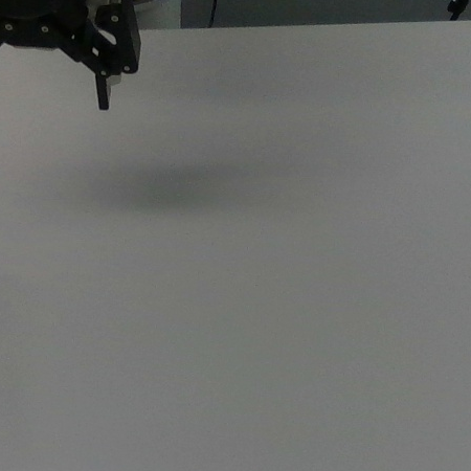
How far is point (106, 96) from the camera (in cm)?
72.3
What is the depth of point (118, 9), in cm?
64.1
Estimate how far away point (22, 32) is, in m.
0.663
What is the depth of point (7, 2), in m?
0.606
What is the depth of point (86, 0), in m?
0.647
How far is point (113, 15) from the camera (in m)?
0.640
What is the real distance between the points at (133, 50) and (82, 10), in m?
0.057
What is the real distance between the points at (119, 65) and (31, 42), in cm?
6.5
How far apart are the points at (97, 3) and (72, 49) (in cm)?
3.8
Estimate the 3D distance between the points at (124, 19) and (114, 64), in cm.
4.9
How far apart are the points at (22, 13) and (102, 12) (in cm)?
6.2
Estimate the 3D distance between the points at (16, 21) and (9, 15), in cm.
4.1
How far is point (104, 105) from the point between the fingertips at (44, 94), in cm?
5.1
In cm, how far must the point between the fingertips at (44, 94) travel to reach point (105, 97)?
5.2
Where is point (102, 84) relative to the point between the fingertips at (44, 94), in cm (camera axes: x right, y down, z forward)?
4.9, 0.2, -3.2
